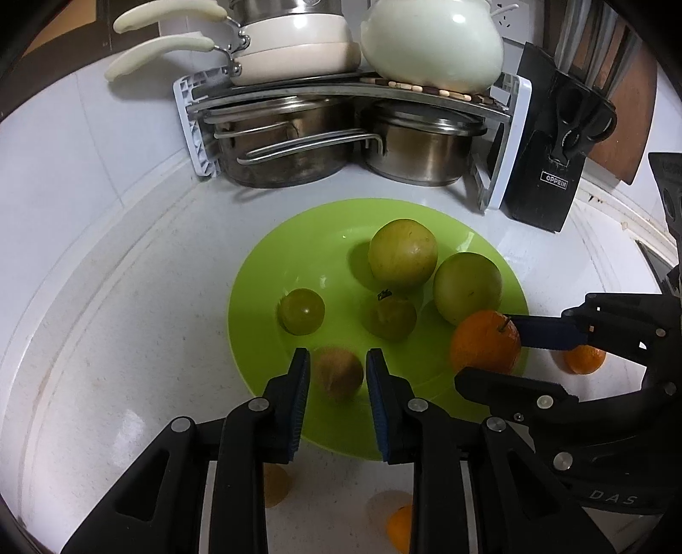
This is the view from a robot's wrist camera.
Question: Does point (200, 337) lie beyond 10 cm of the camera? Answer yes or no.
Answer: yes

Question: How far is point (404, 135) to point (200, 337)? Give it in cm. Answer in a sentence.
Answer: Taking depth into account, point (404, 135) and point (200, 337) are 29.0 cm apart.

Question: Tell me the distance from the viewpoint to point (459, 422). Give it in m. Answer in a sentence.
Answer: The camera is separated from point (459, 422) by 0.072 m.

